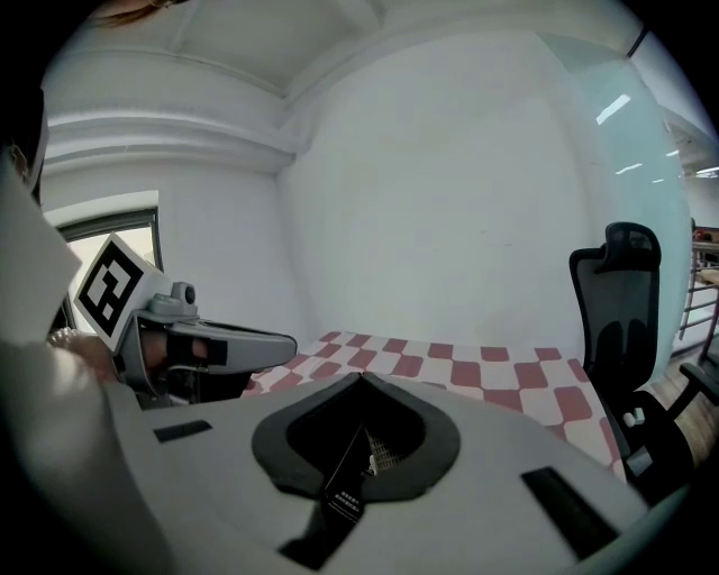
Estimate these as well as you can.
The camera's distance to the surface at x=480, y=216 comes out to 74 centimetres.
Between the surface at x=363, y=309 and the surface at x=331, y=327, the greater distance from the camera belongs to the surface at x=331, y=327.
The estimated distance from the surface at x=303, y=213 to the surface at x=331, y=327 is 102 centimetres.
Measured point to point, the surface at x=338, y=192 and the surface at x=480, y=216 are 92 centimetres apart.
